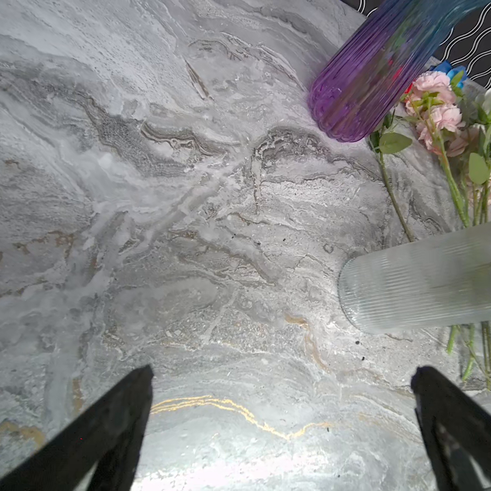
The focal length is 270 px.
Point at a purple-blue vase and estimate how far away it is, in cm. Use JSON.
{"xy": [358, 87], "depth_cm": 32.6}
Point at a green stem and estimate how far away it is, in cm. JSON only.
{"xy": [386, 179], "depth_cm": 41.5}
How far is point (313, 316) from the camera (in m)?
0.300
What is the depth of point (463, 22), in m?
0.582
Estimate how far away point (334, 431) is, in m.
0.272
